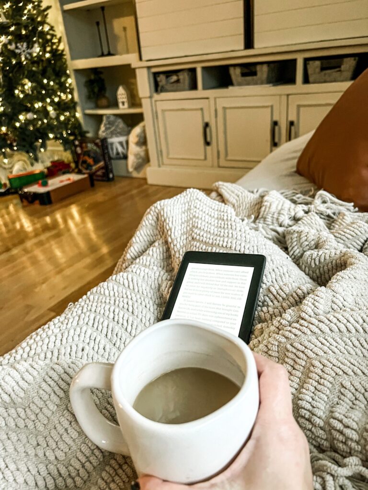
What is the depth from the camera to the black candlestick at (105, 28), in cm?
289.1
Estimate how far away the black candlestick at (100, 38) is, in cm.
294.5
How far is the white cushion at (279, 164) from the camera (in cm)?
131.1
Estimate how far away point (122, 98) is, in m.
2.885
